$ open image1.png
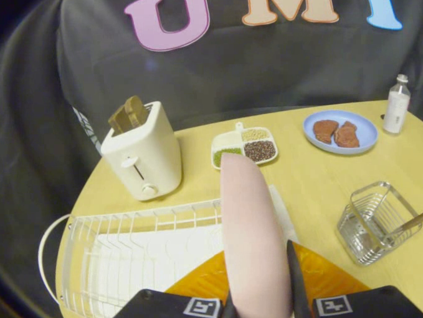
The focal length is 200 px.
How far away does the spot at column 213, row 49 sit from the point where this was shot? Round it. Depth: 0.63 m.
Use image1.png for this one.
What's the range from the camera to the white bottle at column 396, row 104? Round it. The white bottle at column 396, row 104 sits about 0.35 m away.
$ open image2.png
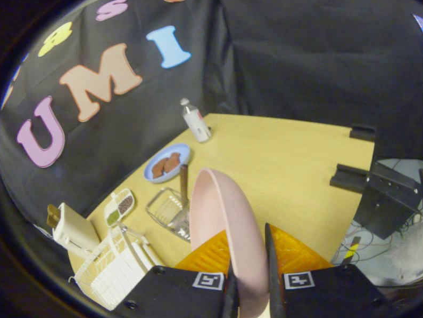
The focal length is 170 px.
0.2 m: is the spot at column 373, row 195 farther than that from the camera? Yes
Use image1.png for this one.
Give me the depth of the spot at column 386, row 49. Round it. It's about 0.50 m away.
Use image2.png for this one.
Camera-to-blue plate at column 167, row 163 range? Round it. The camera is 0.65 m from the blue plate at column 167, row 163.
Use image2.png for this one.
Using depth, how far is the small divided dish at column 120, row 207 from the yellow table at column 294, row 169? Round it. ~0.59 m
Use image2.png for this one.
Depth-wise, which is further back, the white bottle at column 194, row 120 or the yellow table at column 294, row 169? It would be the white bottle.
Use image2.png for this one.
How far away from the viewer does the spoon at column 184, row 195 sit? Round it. The spoon at column 184, row 195 sits about 0.29 m away.
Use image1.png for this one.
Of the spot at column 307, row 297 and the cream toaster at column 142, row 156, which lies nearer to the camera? The spot at column 307, row 297 is closer to the camera.
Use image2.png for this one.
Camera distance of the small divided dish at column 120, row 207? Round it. Its depth is about 0.55 m.
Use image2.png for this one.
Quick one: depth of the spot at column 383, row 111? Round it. About 0.53 m.
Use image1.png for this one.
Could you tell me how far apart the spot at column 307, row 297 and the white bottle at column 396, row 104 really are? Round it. Approximately 0.58 m.
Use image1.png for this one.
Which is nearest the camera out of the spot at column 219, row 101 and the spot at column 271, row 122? Going with the spot at column 271, row 122.
